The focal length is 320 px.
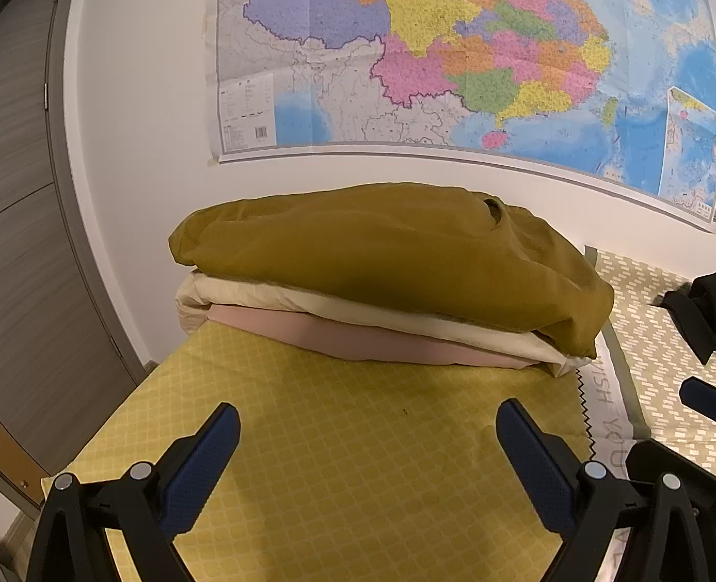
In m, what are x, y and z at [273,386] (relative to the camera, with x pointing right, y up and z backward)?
(-0.074, -0.082, -0.260)

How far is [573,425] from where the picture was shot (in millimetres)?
193

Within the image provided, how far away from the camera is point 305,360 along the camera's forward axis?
0.947 feet

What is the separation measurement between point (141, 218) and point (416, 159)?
0.86 metres

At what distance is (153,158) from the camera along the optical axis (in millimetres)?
695

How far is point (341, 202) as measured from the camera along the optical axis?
34.9 centimetres

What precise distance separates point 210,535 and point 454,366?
0.23 meters

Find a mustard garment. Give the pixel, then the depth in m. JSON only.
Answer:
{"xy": [392, 254], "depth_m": 0.242}

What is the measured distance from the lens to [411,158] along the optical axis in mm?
465

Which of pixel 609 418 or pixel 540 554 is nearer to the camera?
pixel 540 554

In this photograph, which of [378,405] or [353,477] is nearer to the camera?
[353,477]

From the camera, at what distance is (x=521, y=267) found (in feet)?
0.69

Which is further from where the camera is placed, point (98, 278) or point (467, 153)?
point (98, 278)

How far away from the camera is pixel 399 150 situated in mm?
466

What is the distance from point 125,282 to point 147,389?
1.09m

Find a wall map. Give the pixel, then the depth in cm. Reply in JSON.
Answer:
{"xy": [469, 63], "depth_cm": 35.0}

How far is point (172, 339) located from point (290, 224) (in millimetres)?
981

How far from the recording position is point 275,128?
0.53 m

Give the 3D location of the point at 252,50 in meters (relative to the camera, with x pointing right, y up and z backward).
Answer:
(-0.204, 0.465, -0.459)

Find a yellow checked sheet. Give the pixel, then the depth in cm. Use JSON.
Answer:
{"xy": [366, 476], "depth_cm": 18.2}
